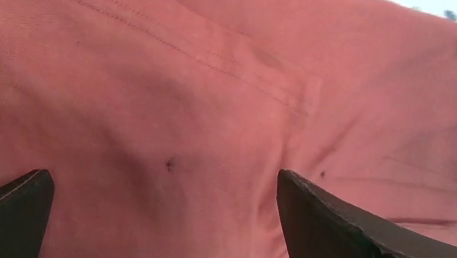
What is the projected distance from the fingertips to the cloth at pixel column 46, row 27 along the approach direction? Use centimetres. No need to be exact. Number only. 4
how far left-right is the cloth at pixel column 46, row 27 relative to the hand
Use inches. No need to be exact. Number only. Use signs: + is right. -2
